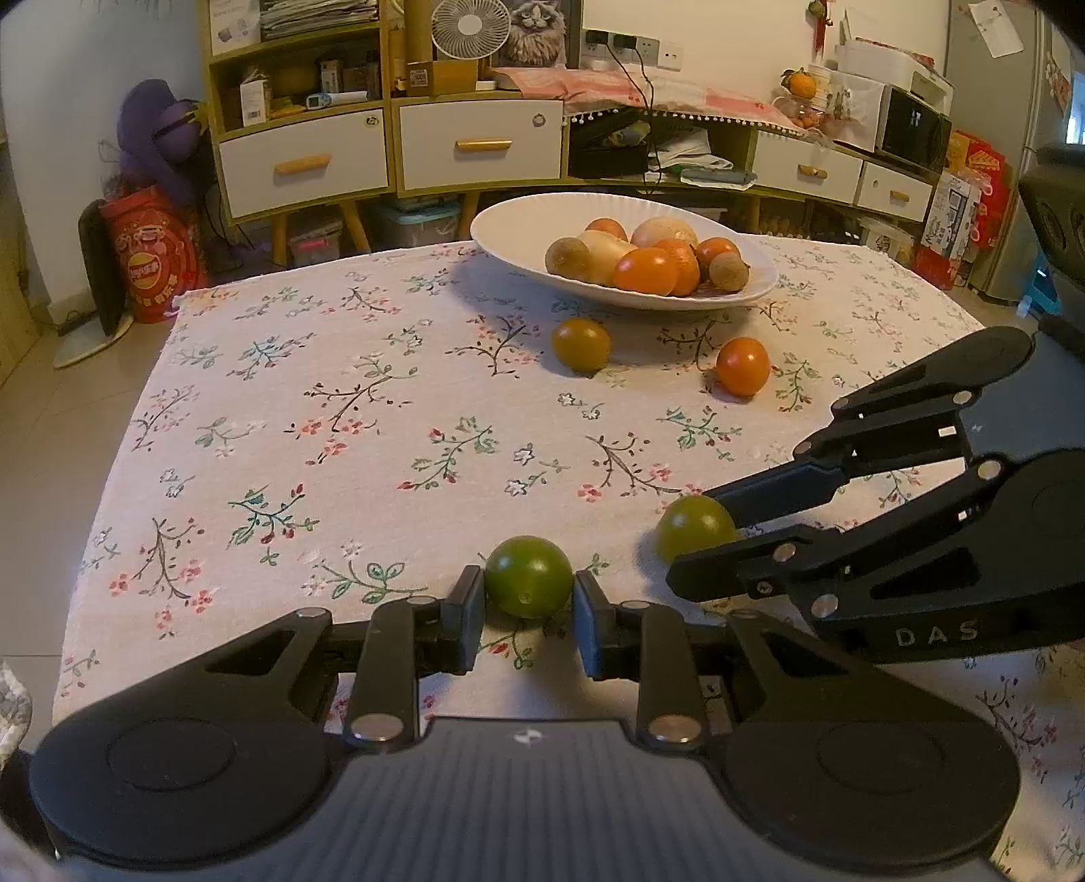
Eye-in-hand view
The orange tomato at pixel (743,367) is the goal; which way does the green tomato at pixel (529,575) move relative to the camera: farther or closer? farther
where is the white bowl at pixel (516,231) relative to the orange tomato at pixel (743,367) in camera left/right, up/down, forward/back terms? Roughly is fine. left by 12 cm, then up by 12 cm, then forward by 9 cm
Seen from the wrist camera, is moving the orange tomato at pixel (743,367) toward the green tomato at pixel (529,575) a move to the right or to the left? left
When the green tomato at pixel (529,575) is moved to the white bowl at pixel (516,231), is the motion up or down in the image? up
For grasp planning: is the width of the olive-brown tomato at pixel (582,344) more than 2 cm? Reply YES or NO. YES
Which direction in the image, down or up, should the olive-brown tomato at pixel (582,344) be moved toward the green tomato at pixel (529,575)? down
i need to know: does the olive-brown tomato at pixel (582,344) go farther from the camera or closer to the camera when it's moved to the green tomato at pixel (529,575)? closer
